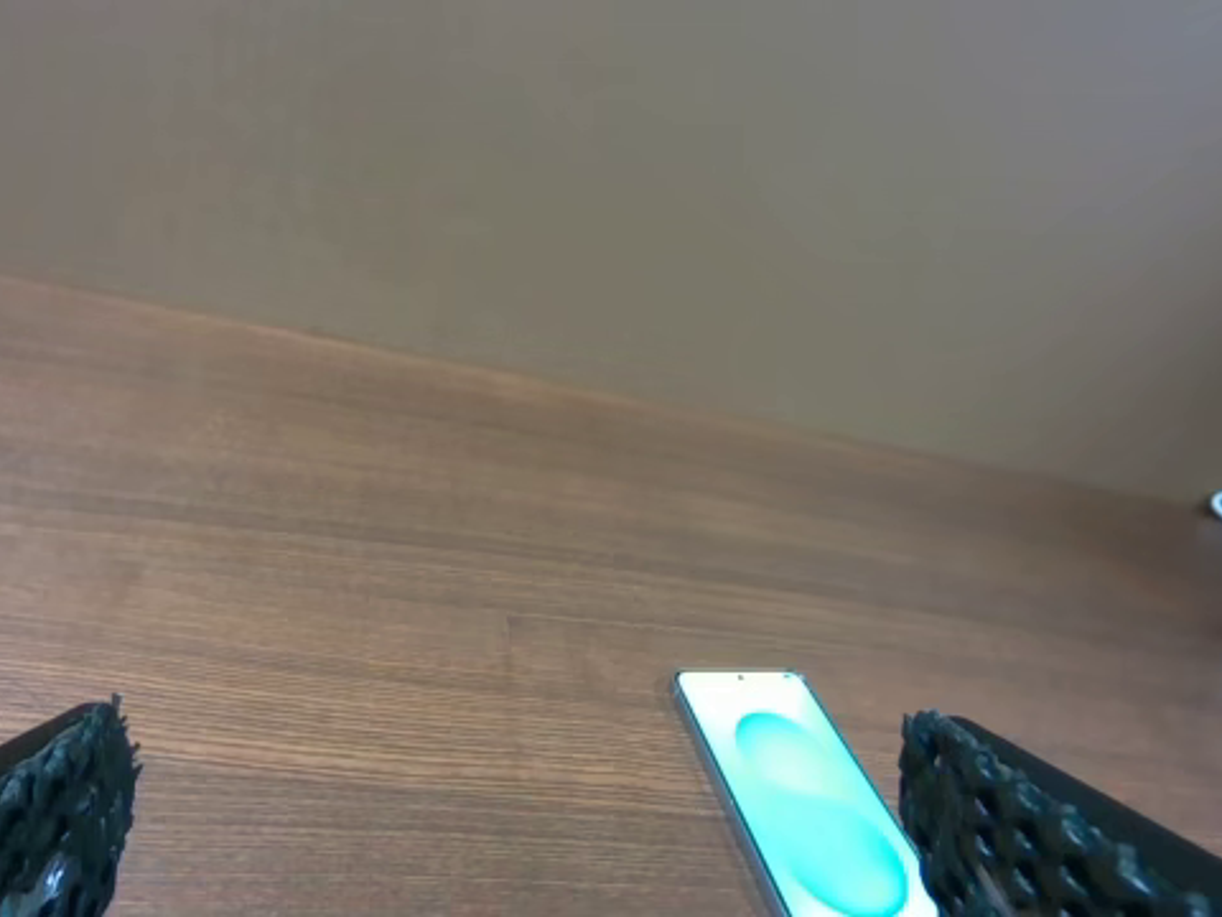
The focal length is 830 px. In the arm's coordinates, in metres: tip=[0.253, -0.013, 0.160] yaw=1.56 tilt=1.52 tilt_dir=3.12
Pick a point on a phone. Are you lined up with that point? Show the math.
Phone: pixel (828, 849)
Going straight down, the gripper lands: below the image
Error right in the image ~ 0.162 m
Error up in the image ~ 0.137 m
Image right, in the arm's axes = (cos(yaw), sin(yaw)) = (cos(1.56), sin(1.56)) = (0.011, 1.000)
Image up, in the arm's axes = (-sin(yaw), cos(yaw)) = (-1.000, 0.011)
Move = error right * image right + error up * image up = 0.162 * (0.011, 1.000) + 0.137 * (-1.000, 0.011) = (-0.135, 0.164) m
New position = tip + move = (0.253, -0.013) + (-0.135, 0.164) = (0.118, 0.151) m
Length of the move = sqrt((-0.135)**2 + 0.164**2) = 0.212 m
Lined up (within 0.02 m)? 0.212 >= 0.02, so no
